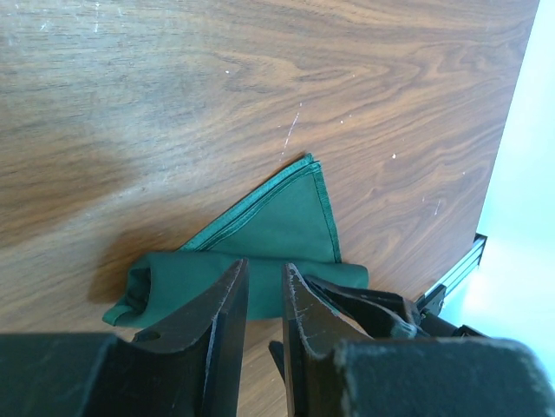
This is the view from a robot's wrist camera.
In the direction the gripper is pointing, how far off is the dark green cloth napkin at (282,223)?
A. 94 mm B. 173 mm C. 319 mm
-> A
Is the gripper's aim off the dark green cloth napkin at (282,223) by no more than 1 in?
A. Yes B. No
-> B
